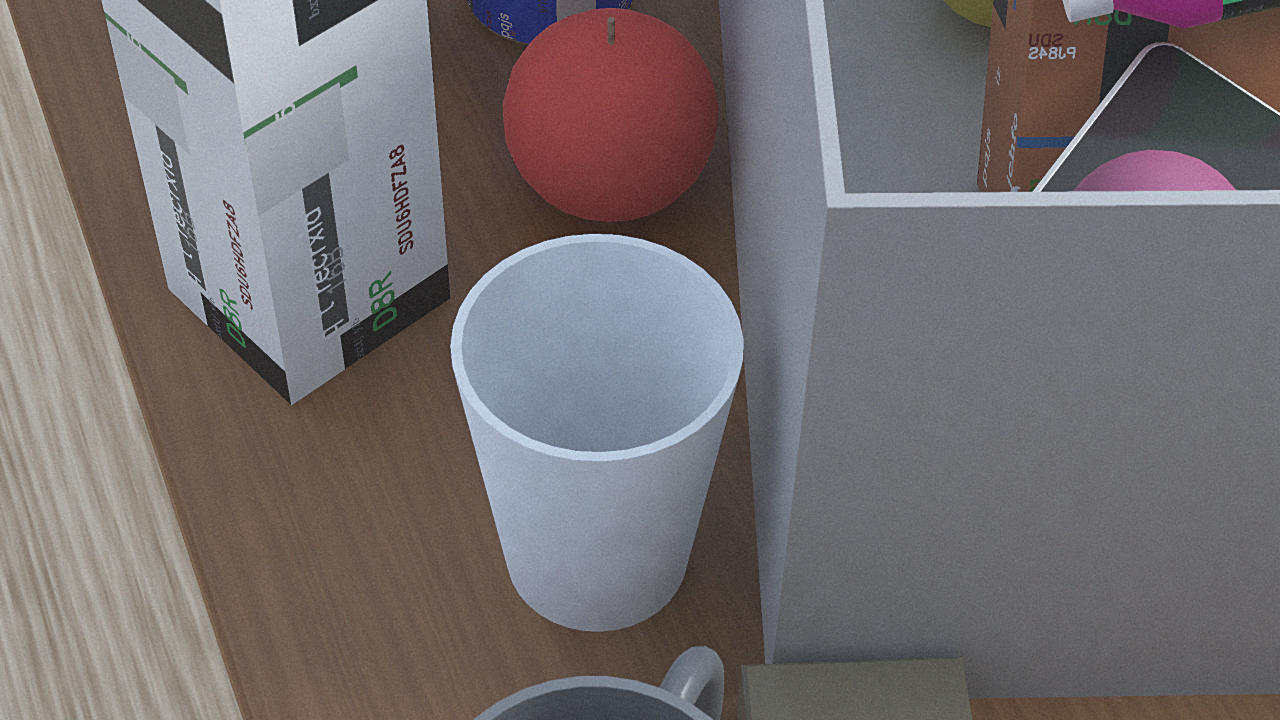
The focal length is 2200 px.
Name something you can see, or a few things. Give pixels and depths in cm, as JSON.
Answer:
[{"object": "cup", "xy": [597, 386], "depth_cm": 68.2}]

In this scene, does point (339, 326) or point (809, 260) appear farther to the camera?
point (339, 326)

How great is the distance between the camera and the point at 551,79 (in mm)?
743

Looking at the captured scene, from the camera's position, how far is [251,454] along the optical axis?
72.2cm

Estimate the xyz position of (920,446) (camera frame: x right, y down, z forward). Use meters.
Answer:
(0.072, 0.022, 0.567)

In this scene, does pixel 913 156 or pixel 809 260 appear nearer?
pixel 809 260

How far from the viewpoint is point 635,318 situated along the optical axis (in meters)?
0.659

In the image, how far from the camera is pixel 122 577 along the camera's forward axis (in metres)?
1.713

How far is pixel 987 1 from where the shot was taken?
815 millimetres

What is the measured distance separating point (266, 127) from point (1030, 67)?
0.247 metres

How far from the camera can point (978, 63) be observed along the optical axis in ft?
2.751

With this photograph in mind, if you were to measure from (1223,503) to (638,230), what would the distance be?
0.265m

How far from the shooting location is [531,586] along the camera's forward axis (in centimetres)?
67.1

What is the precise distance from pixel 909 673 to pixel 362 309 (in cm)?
22.1

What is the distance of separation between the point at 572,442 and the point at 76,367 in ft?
4.035

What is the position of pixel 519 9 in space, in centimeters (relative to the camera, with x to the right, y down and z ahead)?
(-4.5, -13.2, 82.6)

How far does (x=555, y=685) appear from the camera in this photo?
0.544 meters

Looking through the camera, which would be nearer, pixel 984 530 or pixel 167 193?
pixel 984 530
